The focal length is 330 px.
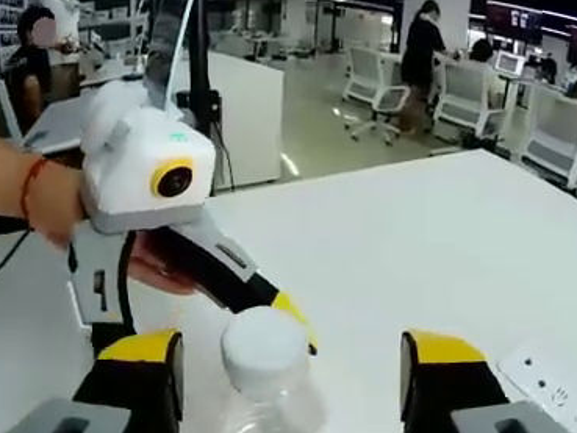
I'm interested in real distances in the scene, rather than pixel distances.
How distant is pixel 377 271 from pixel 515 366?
0.214m

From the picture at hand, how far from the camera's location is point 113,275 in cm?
15.7

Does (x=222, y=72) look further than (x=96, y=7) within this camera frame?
No

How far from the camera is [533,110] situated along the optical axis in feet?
5.984

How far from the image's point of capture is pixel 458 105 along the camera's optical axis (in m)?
2.442

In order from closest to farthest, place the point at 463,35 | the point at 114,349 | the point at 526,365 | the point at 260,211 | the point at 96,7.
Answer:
the point at 114,349 < the point at 526,365 < the point at 260,211 < the point at 96,7 < the point at 463,35

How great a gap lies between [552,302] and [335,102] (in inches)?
167.45

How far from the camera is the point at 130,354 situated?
0.289 feet

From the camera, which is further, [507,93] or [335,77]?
[335,77]

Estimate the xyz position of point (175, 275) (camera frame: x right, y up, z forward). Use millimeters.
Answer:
(-84, -46, 237)

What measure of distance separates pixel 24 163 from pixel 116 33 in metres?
5.075

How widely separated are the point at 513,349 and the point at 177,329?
1.198 feet

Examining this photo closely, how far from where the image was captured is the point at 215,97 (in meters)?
0.585

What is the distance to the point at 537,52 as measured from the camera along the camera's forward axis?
2590 millimetres

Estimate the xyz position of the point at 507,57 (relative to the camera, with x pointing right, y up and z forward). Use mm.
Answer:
(2313, 1605, 2600)

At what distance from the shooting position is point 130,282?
0.361 metres

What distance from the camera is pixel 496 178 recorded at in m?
0.673

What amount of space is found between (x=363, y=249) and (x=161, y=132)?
34.1 cm

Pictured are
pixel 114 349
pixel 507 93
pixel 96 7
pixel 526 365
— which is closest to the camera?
pixel 114 349

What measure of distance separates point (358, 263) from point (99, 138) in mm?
342

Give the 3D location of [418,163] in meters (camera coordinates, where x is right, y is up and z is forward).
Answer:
(0.302, 0.119, 0.720)

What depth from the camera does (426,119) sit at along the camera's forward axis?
305.7 cm

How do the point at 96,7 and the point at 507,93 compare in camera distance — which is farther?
the point at 96,7
